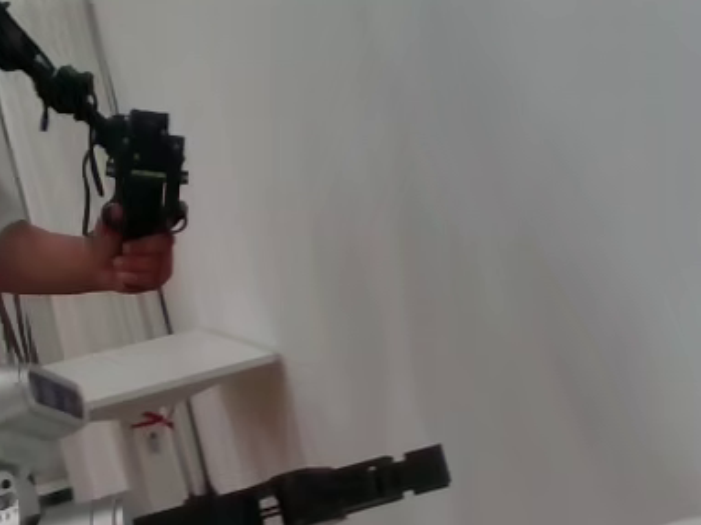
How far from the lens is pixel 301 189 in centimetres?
160.8

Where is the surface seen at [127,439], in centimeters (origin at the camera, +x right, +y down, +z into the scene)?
(-48.4, 38.5, 237.2)

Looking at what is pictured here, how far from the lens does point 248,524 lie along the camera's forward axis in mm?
404

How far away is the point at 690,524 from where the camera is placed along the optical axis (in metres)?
0.821

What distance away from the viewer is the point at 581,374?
96.1cm

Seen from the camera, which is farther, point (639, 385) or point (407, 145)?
point (407, 145)

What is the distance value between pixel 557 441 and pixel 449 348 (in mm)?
220

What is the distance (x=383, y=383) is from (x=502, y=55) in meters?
0.582

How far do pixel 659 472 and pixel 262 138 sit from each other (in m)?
1.006

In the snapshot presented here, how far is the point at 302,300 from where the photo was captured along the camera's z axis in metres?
1.716

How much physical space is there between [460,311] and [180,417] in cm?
173.3

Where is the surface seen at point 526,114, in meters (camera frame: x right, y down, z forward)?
(0.150, -0.126, 0.961)

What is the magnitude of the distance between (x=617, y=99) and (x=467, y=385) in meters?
0.445

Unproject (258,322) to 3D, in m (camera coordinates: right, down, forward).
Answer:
(-0.168, 0.110, 2.018)

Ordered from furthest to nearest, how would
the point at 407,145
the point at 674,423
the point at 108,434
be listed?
1. the point at 108,434
2. the point at 407,145
3. the point at 674,423

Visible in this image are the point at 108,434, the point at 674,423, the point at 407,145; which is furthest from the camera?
the point at 108,434

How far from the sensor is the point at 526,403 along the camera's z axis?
1.071 m

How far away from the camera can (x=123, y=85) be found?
2.808 meters

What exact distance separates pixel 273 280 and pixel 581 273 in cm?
98.3

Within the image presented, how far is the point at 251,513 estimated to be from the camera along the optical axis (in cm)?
40.4

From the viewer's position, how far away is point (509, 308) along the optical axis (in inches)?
41.88

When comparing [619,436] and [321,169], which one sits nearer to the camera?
[619,436]
